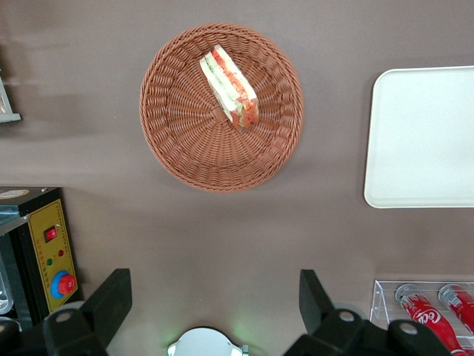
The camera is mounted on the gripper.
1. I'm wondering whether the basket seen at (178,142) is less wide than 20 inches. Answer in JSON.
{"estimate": true}
